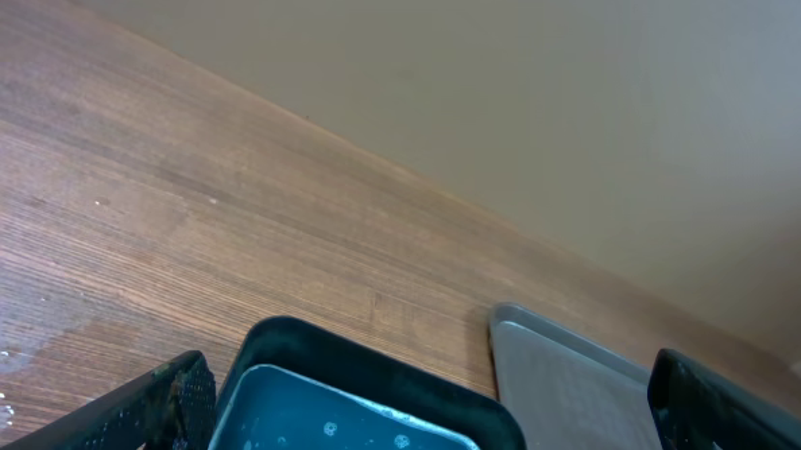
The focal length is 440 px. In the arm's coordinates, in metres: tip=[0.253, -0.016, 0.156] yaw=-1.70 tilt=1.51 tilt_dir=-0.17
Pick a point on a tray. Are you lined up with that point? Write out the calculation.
Tray: at (571, 386)
Spot straight below the gripper: below the image
Error right in the image ≈ 0.260 m
Error up in the image ≈ 0.222 m
Image right, in the arm's axes = (cos(yaw), sin(yaw)) = (cos(-1.70), sin(-1.70)) = (-0.129, -0.992)
Image up, in the arm's axes = (-sin(yaw), cos(yaw)) = (0.992, -0.129)
Move = error right · image right + error up · image up = 0.260 · (-0.129, -0.992) + 0.222 · (0.992, -0.129) = (0.187, -0.287) m
Goal = tip + move = (0.253, -0.016) + (0.187, -0.287) = (0.440, -0.303) m
Length of the move = √(0.187² + (-0.287)²) = 0.343 m
Lined up (within 0.02 m)? 0.343 ≥ 0.02, so no
